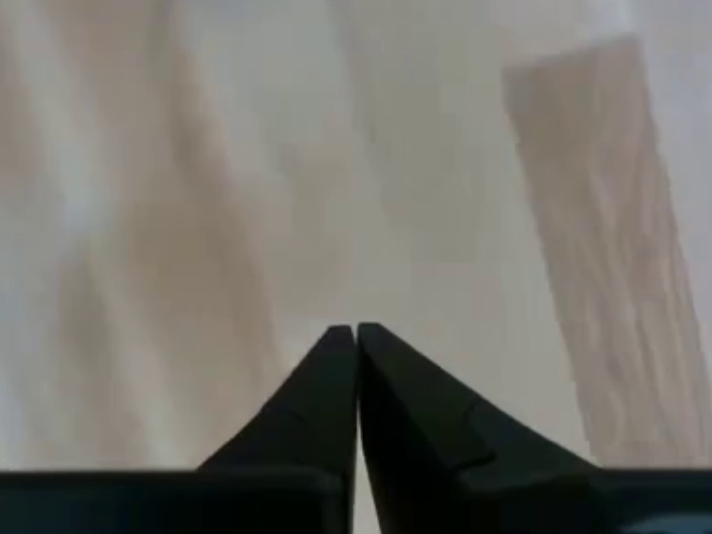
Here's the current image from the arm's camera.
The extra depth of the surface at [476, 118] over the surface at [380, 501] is 10 cm.
